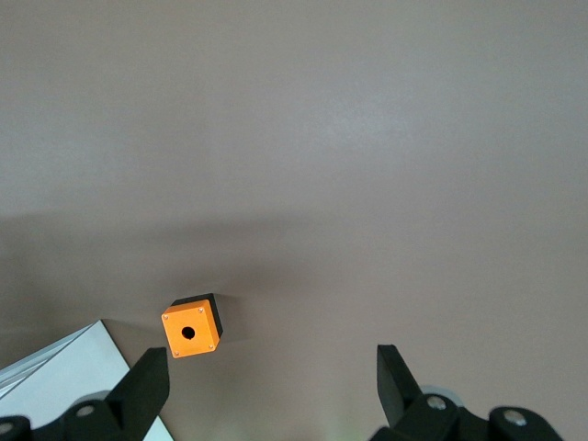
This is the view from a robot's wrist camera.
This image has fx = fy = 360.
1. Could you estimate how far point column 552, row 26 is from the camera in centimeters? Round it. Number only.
54
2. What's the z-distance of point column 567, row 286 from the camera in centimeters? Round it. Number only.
61
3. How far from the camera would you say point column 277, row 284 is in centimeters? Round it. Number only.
62
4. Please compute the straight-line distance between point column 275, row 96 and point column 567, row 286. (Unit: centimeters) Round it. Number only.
60
